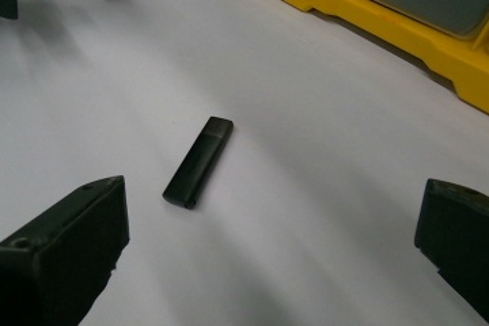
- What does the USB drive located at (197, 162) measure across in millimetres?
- about 17 mm
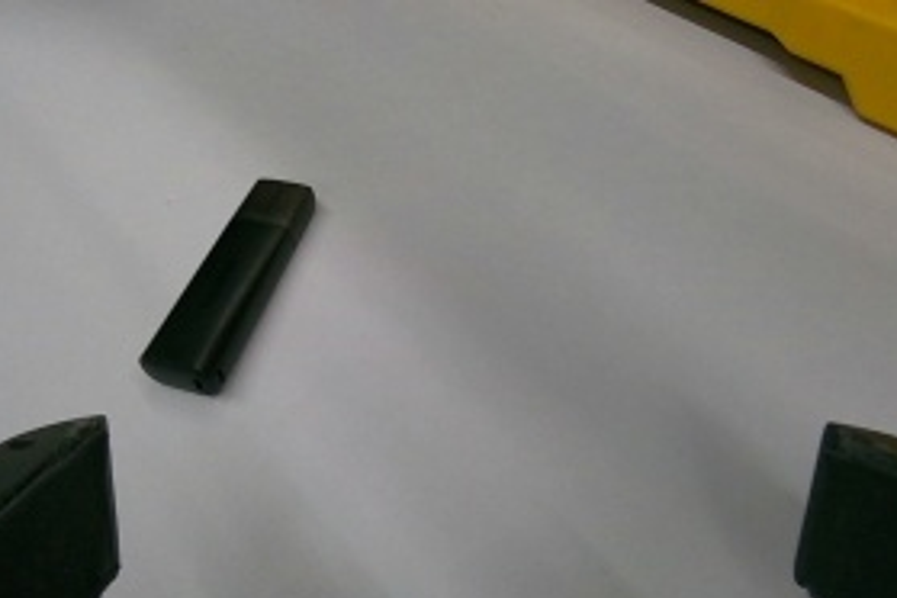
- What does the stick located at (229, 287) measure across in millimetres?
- about 18 mm
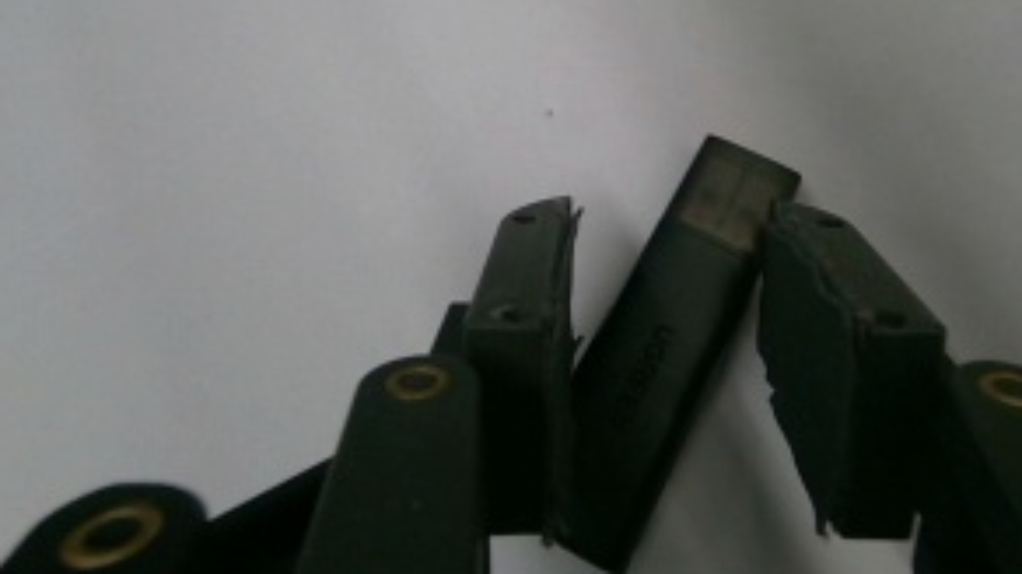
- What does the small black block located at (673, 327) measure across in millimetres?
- about 16 mm
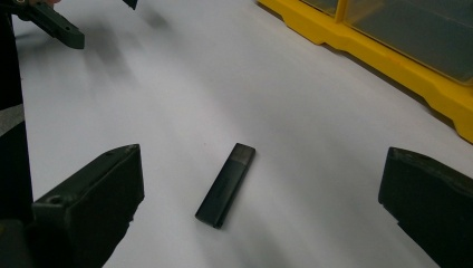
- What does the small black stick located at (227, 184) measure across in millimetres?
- about 16 mm
